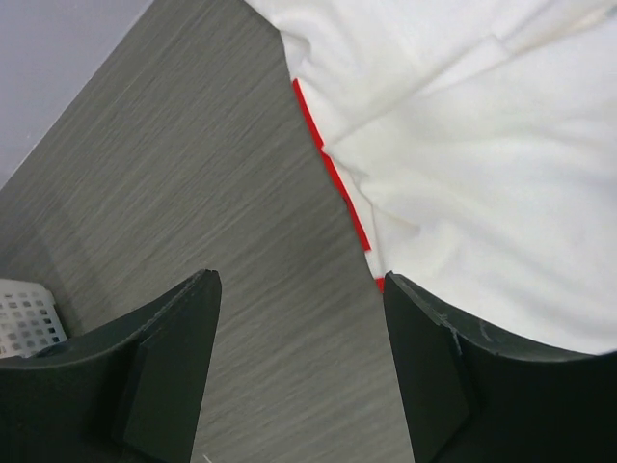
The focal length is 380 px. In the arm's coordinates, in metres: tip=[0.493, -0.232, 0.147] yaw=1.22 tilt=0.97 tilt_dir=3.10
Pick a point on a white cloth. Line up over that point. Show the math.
White cloth: at (464, 115)
Going straight down, the gripper lands at: (375, 263)
Offset right in the image ≈ 0.060 m
Offset up in the image ≈ 0.098 m
Image right, in the arm's axes = (cos(yaw), sin(yaw)) = (cos(1.22), sin(1.22)) = (0.344, 0.939)
Image up, in the arm's axes = (-sin(yaw), cos(yaw)) = (-0.939, 0.344)
Move = offset right × image right + offset up × image up = 0.060 × (0.344, 0.939) + 0.098 × (-0.939, 0.344) = (-0.071, 0.090) m
New position = tip + move = (0.493, -0.232) + (-0.071, 0.090) = (0.422, -0.142) m
Length of the move = √((-0.071)² + 0.090²) = 0.115 m
Lined up before moving (within 0.02 m)? 0.115 ≥ 0.02, so no
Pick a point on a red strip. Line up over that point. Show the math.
Red strip: at (318, 139)
Going straight down, the gripper lands at: (375, 263)
Offset right in the image ≈ -0.040 m
Offset up in the image ≈ 0.092 m
Image right, in the arm's axes = (cos(yaw), sin(yaw)) = (cos(1.22), sin(1.22)) = (0.344, 0.939)
Image up, in the arm's axes = (-sin(yaw), cos(yaw)) = (-0.939, 0.344)
Move = offset right × image right + offset up × image up = -0.040 × (0.344, 0.939) + 0.092 × (-0.939, 0.344) = (-0.100, -0.006) m
New position = tip + move = (0.493, -0.232) + (-0.100, -0.006) = (0.393, -0.238) m
Length of the move = √((-0.100)² + (-0.006)²) = 0.100 m
Lined up before moving (within 0.02 m)? 0.100 ≥ 0.02, so no
